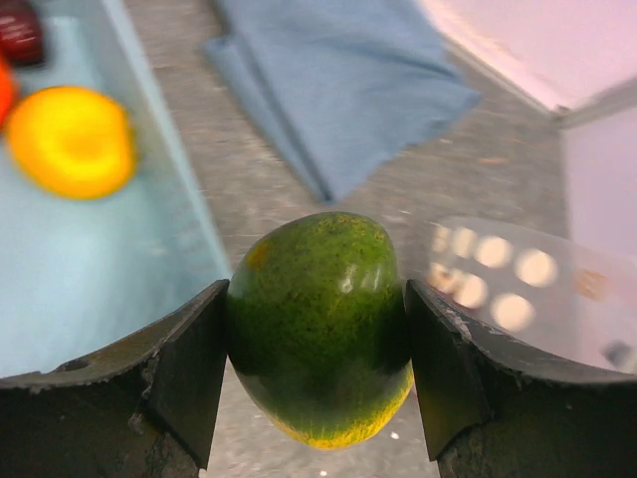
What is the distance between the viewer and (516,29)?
62.2cm

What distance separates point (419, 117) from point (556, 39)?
358mm

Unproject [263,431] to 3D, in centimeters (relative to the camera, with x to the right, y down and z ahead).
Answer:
(-5.5, 17.3, 34.6)

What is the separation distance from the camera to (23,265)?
0.869 feet

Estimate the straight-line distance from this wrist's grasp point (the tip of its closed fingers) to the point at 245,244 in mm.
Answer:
226

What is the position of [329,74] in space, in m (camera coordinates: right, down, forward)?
(0.006, -0.184, 0.435)

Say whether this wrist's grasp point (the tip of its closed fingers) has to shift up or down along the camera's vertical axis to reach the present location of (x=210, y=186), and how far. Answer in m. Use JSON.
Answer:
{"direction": "up", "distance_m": 0.066}

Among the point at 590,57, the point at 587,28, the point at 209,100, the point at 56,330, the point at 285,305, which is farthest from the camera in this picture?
the point at 590,57

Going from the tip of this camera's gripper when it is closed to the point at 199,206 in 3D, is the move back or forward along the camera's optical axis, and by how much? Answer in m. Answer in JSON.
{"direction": "forward", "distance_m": 0.117}

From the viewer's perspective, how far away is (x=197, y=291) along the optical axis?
0.32 metres

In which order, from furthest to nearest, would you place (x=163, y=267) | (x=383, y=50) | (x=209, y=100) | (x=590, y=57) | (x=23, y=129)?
(x=590, y=57) > (x=383, y=50) > (x=209, y=100) > (x=163, y=267) > (x=23, y=129)

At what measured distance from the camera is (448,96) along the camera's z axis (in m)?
0.49

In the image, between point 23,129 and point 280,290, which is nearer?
point 280,290

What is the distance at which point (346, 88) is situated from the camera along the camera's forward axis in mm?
449

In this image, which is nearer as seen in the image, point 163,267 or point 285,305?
point 285,305

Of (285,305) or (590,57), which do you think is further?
(590,57)

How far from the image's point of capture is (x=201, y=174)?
1.146 ft

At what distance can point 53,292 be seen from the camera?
0.893ft

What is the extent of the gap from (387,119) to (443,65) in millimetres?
107

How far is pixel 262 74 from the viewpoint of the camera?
0.38 meters

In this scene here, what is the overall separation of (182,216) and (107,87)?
0.12 m

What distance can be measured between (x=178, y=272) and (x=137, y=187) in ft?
0.25

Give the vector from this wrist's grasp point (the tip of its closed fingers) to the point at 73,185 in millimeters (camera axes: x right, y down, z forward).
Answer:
(-162, -54, 102)

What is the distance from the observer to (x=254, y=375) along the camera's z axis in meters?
0.12

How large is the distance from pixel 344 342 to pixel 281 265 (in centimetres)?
2.9

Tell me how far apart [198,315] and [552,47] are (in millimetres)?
777

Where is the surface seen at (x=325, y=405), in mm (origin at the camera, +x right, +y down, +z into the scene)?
(0, 50, 115)
